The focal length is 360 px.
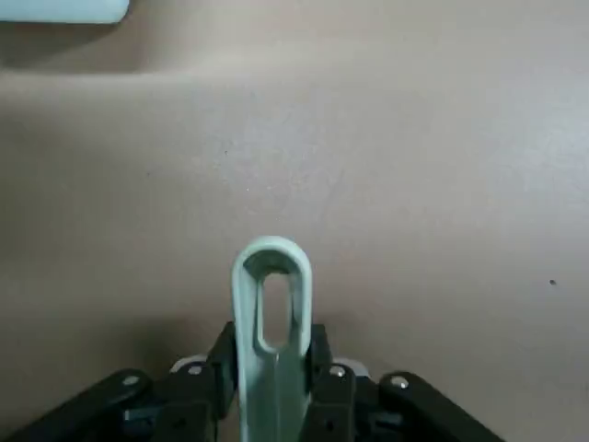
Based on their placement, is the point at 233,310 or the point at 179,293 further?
the point at 179,293

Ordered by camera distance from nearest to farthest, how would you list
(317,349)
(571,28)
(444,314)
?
(317,349) → (444,314) → (571,28)

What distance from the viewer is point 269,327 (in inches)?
9.00

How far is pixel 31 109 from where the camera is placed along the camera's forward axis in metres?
0.264

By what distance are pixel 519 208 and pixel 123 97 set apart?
289mm

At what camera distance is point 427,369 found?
0.739ft

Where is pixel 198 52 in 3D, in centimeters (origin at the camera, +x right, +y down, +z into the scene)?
(-7.3, -12.9, 26.4)

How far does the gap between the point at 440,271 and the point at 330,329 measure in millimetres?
81

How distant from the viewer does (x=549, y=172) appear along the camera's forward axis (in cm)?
23.8

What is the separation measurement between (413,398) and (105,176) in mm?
246

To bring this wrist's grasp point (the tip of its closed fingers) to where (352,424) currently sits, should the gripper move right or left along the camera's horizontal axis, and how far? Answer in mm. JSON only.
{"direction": "right", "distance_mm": 21}

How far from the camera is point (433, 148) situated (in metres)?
0.244

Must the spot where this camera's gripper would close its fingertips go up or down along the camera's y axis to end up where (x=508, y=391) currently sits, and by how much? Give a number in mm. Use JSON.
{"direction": "down", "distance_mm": 53}

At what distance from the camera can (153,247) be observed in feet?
0.806

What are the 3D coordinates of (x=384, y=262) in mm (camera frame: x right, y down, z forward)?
(58, 24, 236)

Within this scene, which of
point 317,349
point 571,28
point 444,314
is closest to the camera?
point 317,349

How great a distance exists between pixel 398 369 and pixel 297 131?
0.565ft

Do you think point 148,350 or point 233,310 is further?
point 148,350

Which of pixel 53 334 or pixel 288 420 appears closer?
pixel 288 420

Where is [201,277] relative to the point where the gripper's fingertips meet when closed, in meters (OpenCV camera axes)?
(-0.056, -0.016, 0.085)

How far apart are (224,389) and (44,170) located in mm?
232

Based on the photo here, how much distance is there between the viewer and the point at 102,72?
26.6 centimetres

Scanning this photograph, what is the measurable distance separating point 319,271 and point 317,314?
2.8 cm

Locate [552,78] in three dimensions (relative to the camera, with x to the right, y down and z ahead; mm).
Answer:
(178, -103, 246)

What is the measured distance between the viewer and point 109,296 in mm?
243

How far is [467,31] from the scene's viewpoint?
25.4 centimetres

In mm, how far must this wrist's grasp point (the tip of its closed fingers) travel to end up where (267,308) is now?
75
